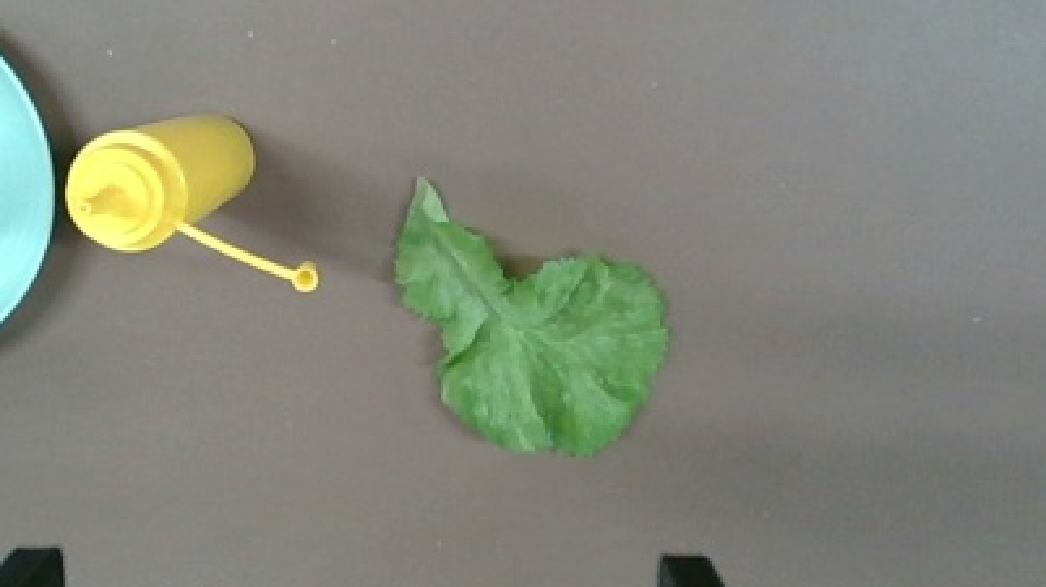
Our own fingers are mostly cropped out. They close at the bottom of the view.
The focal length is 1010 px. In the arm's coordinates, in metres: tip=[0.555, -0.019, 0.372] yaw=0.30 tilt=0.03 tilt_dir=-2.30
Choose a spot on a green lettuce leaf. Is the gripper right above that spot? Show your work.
Green lettuce leaf: pixel (562, 348)
Where the gripper would land: (430, 231)
Gap right in the image ≈ 0.069 m
Gap up in the image ≈ -0.062 m
Image right, in the arm's axes = (cos(yaw), sin(yaw)) = (cos(0.30), sin(0.30)) = (0.955, 0.296)
Image up, in the arm's axes = (-sin(yaw), cos(yaw)) = (-0.296, 0.955)
Move = gap right × image right + gap up × image up = 0.069 × (0.955, 0.296) + (-0.062) × (-0.296, 0.955) = (0.084, -0.039) m
Goal = tip + move = (0.555, -0.019) + (0.084, -0.039) = (0.639, -0.058) m
Distance to move = √(0.084² + (-0.039)²) = 0.093 m
Lined up (within 0.02 m)? 0.093 ≥ 0.02, so no
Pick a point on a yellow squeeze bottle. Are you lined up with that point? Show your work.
Yellow squeeze bottle: pixel (144, 181)
Where the gripper would land: (430, 231)
Gap right in the image ≈ -0.103 m
Gap up in the image ≈ 0.043 m
Image right, in the arm's axes = (cos(yaw), sin(yaw)) = (cos(0.30), sin(0.30)) = (0.955, 0.296)
Image up, in the arm's axes = (-sin(yaw), cos(yaw)) = (-0.296, 0.955)
Move = gap right × image right + gap up × image up = -0.103 × (0.955, 0.296) + 0.043 × (-0.296, 0.955) = (-0.111, 0.011) m
Goal = tip + move = (0.555, -0.019) + (-0.111, 0.011) = (0.444, -0.008) m
Distance to move = √((-0.111)² + 0.011²) = 0.112 m
Lined up (within 0.02 m)? 0.112 ≥ 0.02, so no
